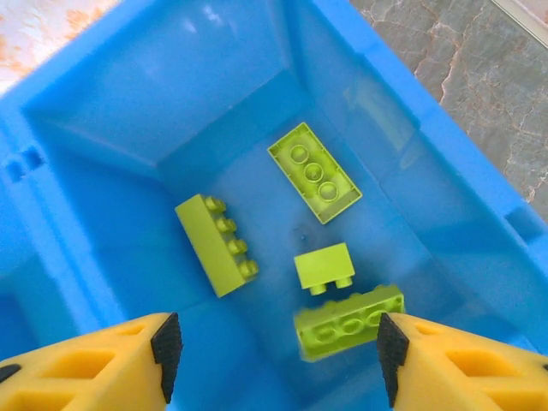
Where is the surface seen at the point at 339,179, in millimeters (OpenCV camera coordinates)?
(41, -15, 221)

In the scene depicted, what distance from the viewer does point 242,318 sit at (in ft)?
0.741

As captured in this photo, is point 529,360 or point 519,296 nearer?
point 529,360

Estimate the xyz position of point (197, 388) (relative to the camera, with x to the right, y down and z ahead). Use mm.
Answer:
(-33, 77, 138)

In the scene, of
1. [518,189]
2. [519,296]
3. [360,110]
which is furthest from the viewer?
[518,189]

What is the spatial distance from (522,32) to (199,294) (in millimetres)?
273

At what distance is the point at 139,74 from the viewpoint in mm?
175

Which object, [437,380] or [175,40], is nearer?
[437,380]

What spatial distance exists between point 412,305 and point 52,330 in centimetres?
26.4

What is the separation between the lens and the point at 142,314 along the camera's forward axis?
138 millimetres

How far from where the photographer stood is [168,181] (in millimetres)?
252

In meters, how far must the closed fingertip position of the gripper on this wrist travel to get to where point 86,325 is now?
0.087

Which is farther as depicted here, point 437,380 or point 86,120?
point 86,120

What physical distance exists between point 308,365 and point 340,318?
0.061 m

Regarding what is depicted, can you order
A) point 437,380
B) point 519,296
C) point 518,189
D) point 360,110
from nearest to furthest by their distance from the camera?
1. point 437,380
2. point 519,296
3. point 360,110
4. point 518,189

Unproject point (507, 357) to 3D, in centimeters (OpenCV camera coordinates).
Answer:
(4.5, 3.1, 6.6)

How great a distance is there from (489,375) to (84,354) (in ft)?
0.278

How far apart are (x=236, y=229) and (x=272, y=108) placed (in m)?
0.092

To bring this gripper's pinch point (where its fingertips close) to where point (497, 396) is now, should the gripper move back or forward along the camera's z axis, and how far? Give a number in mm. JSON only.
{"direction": "back", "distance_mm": 37}

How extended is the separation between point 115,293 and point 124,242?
3.3cm

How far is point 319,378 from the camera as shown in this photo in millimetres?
217

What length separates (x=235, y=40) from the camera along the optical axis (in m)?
0.195

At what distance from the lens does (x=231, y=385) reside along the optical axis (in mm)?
162

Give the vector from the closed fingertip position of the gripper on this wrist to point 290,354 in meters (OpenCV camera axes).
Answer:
(0.008, 0.066, 0.129)

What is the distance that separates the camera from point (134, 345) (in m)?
0.070

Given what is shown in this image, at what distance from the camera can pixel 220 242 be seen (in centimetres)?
20.8

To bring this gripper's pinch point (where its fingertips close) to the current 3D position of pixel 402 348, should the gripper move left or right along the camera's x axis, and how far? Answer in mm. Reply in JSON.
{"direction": "right", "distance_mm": 29}
